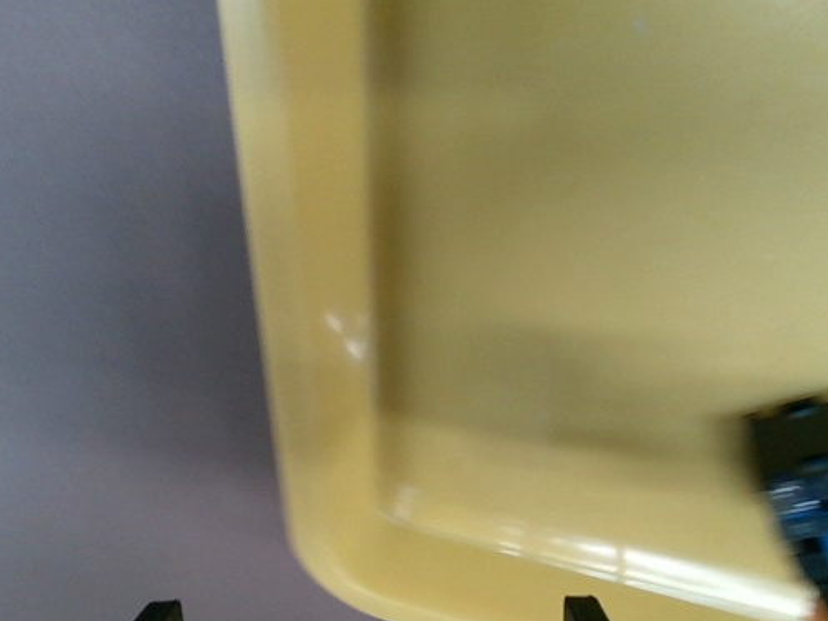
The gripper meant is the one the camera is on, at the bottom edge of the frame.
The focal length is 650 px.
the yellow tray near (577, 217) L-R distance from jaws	Right: 5.4 cm
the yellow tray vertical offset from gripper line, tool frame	Up: 10.0 cm
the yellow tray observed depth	17.4 cm
